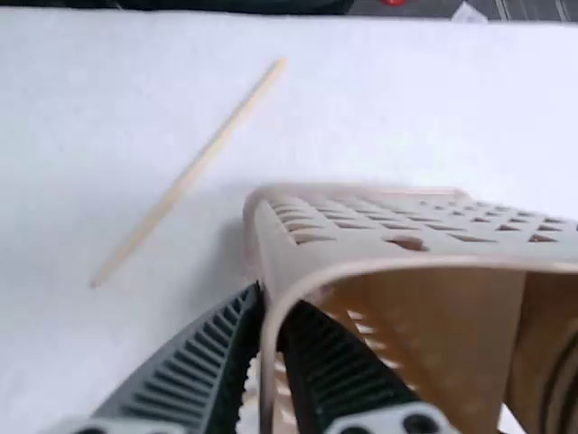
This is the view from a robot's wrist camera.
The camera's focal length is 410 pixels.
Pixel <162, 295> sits 24 centimetres from the camera.
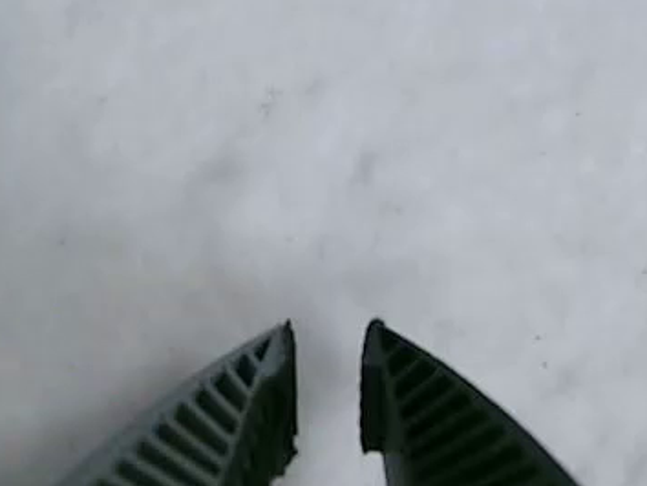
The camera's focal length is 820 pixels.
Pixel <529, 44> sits 16 centimetres from the camera.
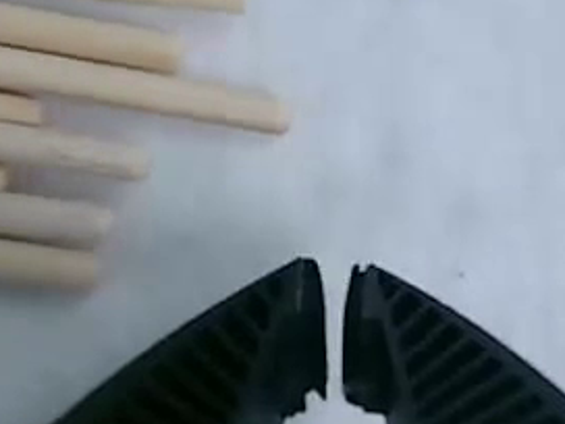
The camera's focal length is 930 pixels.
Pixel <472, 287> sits 15 centimetres from the camera.
